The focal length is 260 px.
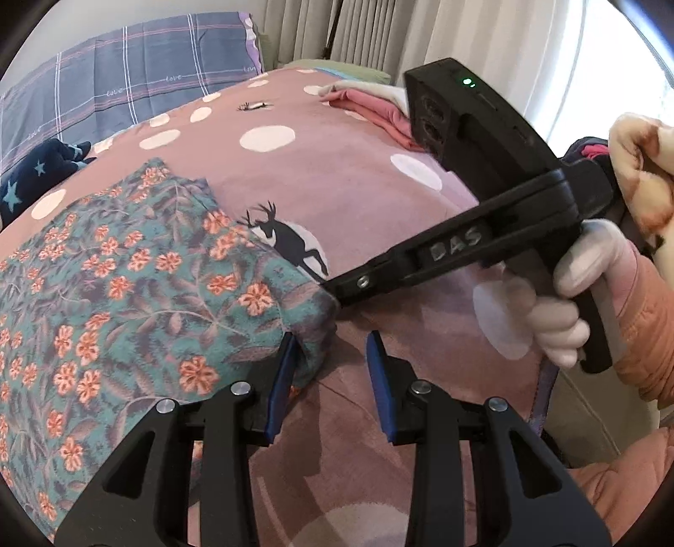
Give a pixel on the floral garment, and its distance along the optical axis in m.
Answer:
[126, 294], 0.120 m

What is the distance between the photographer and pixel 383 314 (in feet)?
0.523

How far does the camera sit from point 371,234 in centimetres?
20.4

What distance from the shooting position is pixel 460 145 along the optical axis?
0.107m

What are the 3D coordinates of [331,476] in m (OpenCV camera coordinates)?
(-0.001, 0.091, 0.090)

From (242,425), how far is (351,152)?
28.4cm

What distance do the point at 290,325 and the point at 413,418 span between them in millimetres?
72

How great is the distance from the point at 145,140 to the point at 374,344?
1.412 feet

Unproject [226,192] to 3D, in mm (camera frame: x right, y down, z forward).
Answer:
(-96, -73, 211)

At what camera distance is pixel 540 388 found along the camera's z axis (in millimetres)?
138

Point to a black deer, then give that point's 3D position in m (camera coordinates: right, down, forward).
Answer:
[291,240], at (-0.031, -0.025, 0.189)

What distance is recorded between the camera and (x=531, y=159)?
0.072 meters

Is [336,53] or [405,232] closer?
[405,232]

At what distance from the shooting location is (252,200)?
0.209 m

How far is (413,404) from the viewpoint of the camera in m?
0.070

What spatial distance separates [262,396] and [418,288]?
13.5cm

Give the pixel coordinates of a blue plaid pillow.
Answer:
(126, 80)

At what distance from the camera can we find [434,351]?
0.483 ft

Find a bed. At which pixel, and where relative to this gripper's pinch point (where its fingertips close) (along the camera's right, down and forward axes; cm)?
(358,177), offset (2.5, -13.2, 11.8)

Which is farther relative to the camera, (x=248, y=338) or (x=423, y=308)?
(x=423, y=308)
